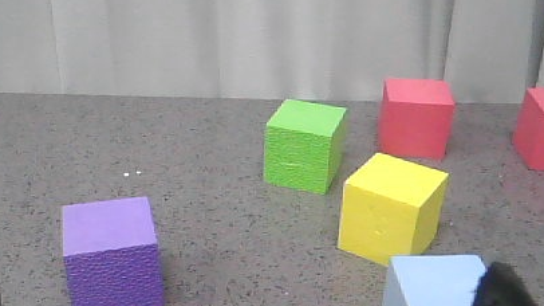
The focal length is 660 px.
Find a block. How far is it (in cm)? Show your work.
Position in the image: (113, 263)
Edge pixels: (64, 266), (159, 252)
Apparent span = sqrt((159 - 64)^2 + (266 - 252)^2) = 96 px
Real span: about 5.9 cm
Distance = focal length * real span / apparent span = 660 * 5.9 / 96 = 40.6 cm
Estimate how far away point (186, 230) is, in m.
0.540
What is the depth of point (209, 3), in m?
0.710
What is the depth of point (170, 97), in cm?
76.4
